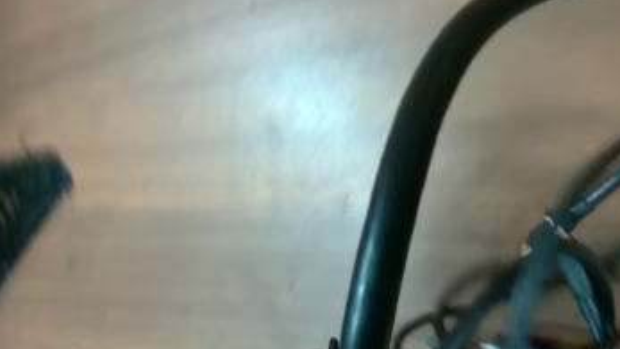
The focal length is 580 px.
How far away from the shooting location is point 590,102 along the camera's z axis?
0.303 meters

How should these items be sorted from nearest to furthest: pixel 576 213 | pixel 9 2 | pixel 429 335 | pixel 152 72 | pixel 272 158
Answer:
pixel 576 213, pixel 429 335, pixel 272 158, pixel 152 72, pixel 9 2

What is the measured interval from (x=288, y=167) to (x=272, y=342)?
5.04 inches

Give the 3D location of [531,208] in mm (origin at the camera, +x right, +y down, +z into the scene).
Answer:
(126, 19, 320)

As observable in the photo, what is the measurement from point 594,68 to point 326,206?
0.625 ft

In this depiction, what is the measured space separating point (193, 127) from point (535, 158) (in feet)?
0.894

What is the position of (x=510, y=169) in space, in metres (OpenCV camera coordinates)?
(0.116, -0.003, 0.327)

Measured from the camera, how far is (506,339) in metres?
0.318

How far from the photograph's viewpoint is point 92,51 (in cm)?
55.8

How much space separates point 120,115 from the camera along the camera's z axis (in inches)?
20.92

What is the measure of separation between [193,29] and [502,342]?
33.6cm

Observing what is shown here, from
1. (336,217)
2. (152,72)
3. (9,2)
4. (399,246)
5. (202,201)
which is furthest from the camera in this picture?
(9,2)

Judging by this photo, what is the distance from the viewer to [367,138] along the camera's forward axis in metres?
0.383

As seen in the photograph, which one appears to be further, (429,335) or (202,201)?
(202,201)

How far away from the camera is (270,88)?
43.1 centimetres

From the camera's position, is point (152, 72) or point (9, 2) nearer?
point (152, 72)

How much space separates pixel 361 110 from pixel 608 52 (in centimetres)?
15.4

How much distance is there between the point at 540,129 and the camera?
0.318 metres

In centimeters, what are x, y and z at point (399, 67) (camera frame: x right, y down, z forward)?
(5.8, -6.9, 37.0)

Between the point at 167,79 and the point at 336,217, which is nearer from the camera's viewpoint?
the point at 336,217

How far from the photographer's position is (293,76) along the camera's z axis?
419mm

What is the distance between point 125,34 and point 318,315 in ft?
1.014

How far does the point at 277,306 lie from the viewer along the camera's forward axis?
423mm
